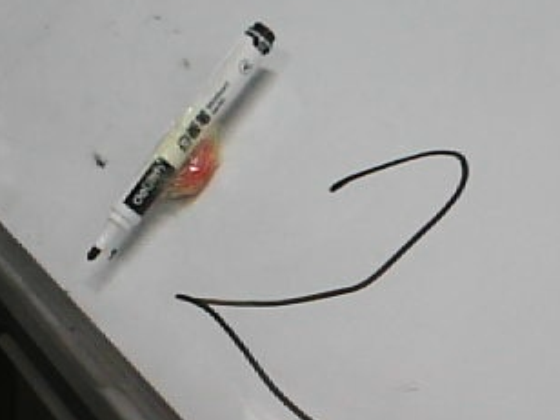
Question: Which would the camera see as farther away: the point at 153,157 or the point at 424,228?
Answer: point at 153,157

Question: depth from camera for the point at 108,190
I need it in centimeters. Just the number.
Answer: 45.7

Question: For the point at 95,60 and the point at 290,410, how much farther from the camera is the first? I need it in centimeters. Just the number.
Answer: 17.5

